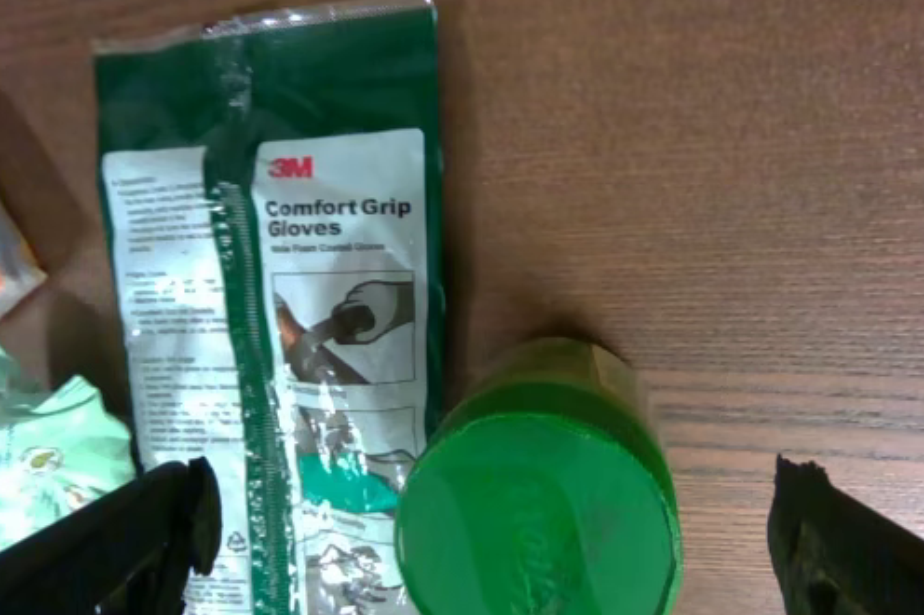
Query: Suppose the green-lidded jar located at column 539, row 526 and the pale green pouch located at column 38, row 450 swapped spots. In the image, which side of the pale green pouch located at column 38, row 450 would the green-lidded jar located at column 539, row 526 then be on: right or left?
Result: Left.
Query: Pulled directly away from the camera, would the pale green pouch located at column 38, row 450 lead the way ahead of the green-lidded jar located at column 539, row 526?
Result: Yes.
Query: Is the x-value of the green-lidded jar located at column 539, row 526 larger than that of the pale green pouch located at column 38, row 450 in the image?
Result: Yes.
